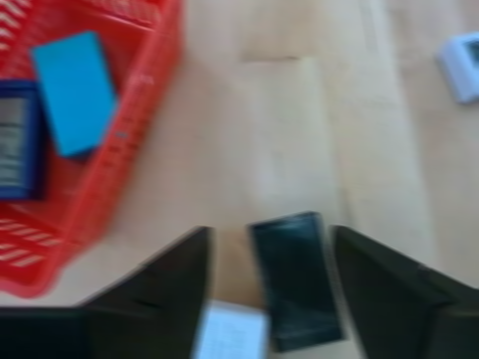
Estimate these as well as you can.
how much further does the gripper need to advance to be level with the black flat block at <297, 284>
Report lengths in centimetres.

2.8 centimetres

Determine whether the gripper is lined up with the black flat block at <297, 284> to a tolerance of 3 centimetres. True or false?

false

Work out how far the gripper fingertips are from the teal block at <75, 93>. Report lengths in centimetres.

12.5 centimetres

